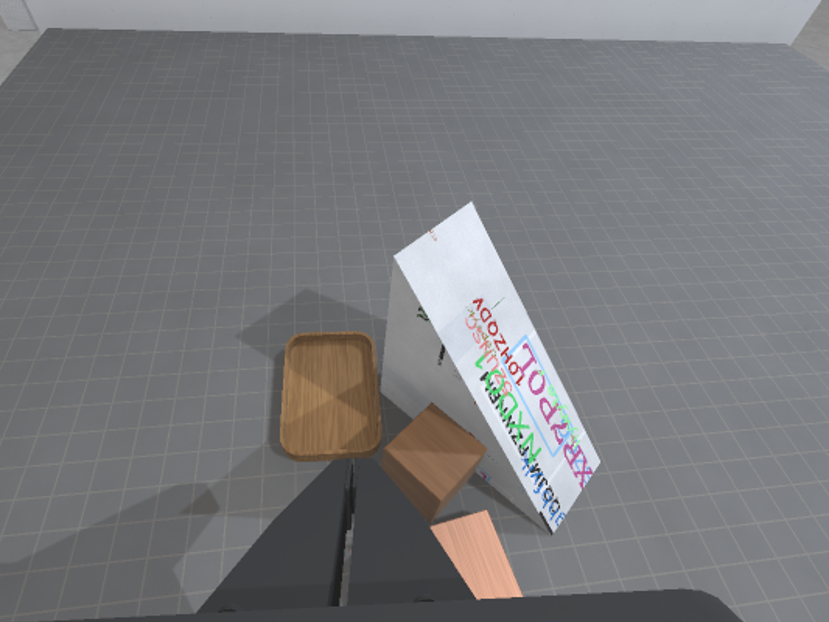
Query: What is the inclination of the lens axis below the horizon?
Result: 49°.
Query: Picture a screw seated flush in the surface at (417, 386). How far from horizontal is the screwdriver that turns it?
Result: 0°.
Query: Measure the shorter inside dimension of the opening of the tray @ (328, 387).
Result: 5.8 centimeters.
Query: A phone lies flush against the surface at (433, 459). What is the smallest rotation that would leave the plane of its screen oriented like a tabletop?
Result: 0°.
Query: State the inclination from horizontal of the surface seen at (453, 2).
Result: 90°.
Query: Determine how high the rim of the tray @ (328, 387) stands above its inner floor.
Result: 0.8 centimeters.
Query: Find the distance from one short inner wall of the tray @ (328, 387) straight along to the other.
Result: 8.8 centimeters.
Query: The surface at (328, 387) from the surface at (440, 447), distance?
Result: 9.6 centimeters.
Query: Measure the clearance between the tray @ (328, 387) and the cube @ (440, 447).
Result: 1.2 centimeters.
